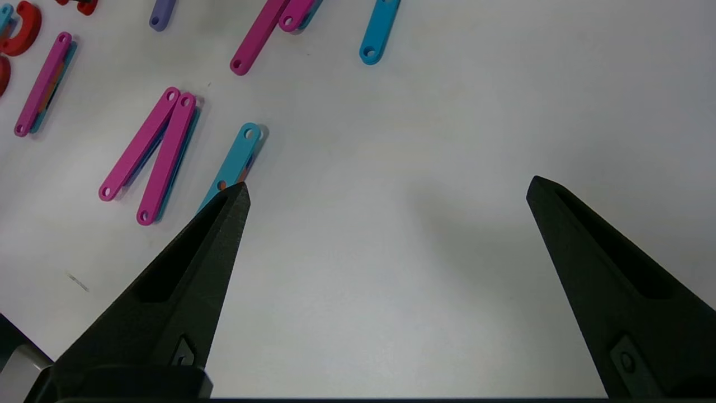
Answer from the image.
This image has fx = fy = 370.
What's the depth to pixel (55,196)?
~0.386 m

What's the depth to pixel (343,89)?
~0.307 m

What's the depth to pixel (592,97)?
~0.250 m

What's the depth to pixel (52,261)?
~0.370 m

What's the depth to pixel (177,195)?
~0.337 m

What's the depth to pixel (653,239)?
~0.224 m

How far into the scene is pixel (507,84), counting from the camera?
~0.268 m

How far does pixel (343,89) sit from pixel (55,196)?
~0.333 m

